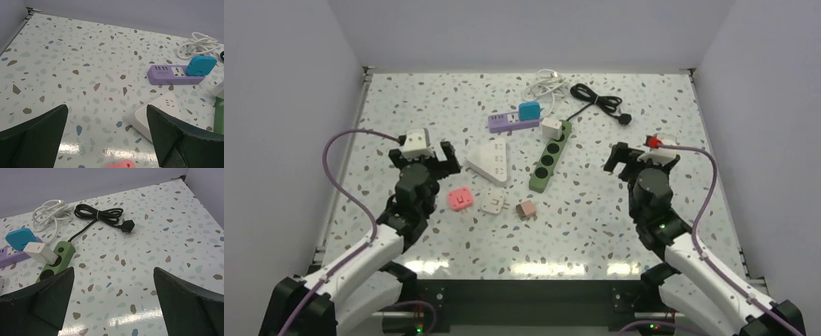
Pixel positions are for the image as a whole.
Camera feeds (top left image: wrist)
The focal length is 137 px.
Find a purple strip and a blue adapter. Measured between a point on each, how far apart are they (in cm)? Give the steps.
Purple strip: pixel (173, 74), depth ≈ 37.3 cm
Blue adapter: pixel (200, 65), depth ≈ 34.9 cm
Offset across the image ≈ 6.4 cm
Depth offset = 37.3 - 34.9 = 2.4 cm
Straight-line distance = sqrt(offset across the image^2 + depth offset^2) = sqrt(6.4^2 + 2.4^2) = 6.8 cm
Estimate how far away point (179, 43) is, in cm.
50.5
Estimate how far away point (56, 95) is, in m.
0.327
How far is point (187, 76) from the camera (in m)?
0.375
